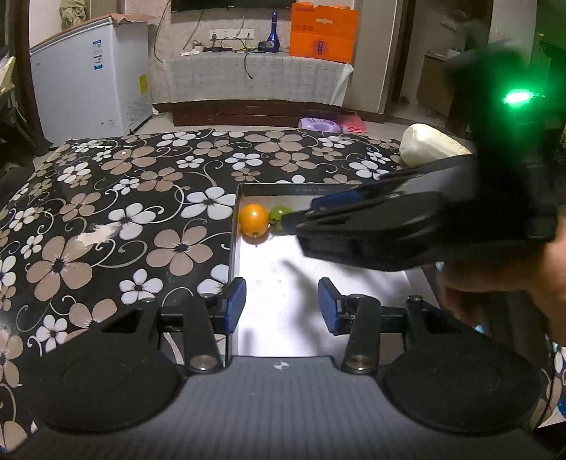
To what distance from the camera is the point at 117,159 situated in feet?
1.320

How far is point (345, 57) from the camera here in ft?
4.702

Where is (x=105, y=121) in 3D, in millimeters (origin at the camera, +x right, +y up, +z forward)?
(-1187, 676, 1382)

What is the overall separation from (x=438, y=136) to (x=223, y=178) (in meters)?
0.376

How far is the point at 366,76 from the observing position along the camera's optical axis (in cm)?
186.3

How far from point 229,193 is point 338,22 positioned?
155.3 centimetres

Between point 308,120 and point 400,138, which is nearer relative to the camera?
point 308,120

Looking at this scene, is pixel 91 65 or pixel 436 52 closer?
pixel 91 65

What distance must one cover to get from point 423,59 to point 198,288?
381.5 centimetres

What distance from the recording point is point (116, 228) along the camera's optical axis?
0.900 feet

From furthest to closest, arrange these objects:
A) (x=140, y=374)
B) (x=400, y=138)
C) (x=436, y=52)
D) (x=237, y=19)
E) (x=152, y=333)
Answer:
(x=436, y=52), (x=400, y=138), (x=237, y=19), (x=152, y=333), (x=140, y=374)

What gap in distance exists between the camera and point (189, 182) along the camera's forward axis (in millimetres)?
356

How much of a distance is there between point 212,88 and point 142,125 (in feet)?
2.224

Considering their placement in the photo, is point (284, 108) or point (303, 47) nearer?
point (303, 47)

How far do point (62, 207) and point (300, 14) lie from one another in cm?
162.5

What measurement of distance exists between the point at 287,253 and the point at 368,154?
308mm

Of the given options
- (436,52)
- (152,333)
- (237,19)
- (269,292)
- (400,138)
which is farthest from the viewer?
(436,52)

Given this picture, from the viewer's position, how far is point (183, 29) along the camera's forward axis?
1.543 meters

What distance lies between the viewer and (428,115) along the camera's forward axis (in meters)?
2.713

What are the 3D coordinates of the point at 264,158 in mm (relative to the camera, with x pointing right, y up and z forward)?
(-29, 104, 424)

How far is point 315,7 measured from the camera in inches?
47.05

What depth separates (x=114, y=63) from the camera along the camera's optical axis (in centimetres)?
115.3

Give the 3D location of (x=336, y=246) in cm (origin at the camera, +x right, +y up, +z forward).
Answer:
(2.8, -1.2, 13.6)
